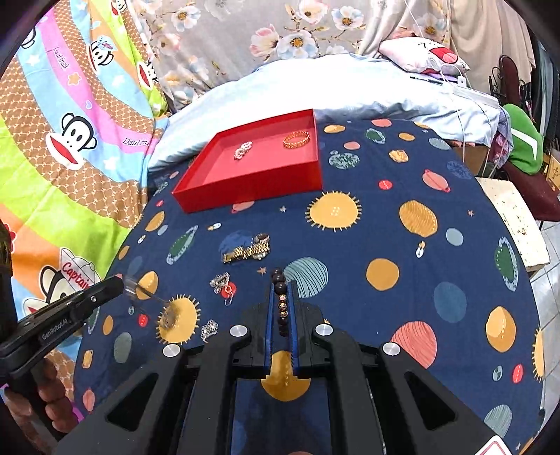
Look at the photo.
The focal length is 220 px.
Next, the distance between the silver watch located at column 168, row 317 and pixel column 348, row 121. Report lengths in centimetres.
roughly 51.2 cm
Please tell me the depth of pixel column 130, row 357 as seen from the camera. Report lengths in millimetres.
The camera is 201 mm from pixel column 130, row 357.
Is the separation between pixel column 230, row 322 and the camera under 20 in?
yes
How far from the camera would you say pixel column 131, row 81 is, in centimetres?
I'd say 60.5 cm.
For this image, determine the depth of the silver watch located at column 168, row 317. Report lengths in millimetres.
It's 232 mm away.
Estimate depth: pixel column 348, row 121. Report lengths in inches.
Its depth is about 17.1 in.
